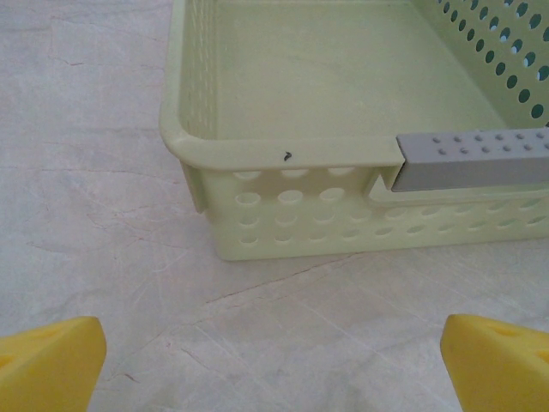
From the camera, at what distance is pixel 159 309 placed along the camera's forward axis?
0.14 metres

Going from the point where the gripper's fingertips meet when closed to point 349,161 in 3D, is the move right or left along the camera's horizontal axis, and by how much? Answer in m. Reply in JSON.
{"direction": "right", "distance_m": 0.020}

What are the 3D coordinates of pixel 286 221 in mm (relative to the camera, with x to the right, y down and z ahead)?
(6, 5, 125)

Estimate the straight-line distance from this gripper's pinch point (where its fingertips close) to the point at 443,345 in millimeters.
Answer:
48

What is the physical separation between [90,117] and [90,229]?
0.09m

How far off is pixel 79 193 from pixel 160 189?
1.70 inches

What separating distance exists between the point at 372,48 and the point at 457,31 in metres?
0.07

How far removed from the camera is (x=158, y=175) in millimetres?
189

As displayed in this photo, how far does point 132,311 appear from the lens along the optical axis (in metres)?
0.14

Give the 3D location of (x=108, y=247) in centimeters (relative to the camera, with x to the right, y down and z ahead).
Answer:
(-7.7, 1.9, 16.1)

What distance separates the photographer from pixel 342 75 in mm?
247

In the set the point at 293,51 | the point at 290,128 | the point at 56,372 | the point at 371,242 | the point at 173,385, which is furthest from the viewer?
the point at 293,51

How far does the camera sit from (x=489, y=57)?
239 millimetres

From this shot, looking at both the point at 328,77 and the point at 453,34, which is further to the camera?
the point at 453,34

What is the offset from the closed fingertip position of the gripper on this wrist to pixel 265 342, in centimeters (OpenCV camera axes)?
(-0.2, 2.0, 4.6)

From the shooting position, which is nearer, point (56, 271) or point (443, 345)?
point (443, 345)

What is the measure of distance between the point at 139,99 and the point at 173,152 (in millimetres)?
161

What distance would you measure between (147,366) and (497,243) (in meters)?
0.17

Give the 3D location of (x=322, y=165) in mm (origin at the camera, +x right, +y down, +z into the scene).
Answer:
(14, -11, 89)

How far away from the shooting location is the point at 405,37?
28.3 cm

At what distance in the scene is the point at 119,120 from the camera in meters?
0.21

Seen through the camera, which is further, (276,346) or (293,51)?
(293,51)

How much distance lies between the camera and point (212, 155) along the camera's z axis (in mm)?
88

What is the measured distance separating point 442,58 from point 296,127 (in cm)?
14.8

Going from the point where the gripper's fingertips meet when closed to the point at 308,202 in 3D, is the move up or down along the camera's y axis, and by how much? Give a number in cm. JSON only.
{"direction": "up", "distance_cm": 3.7}

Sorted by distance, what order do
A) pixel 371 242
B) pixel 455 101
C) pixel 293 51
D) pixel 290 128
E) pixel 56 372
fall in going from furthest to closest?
pixel 293 51 > pixel 455 101 > pixel 290 128 > pixel 371 242 > pixel 56 372

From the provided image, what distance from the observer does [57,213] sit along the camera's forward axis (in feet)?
0.56
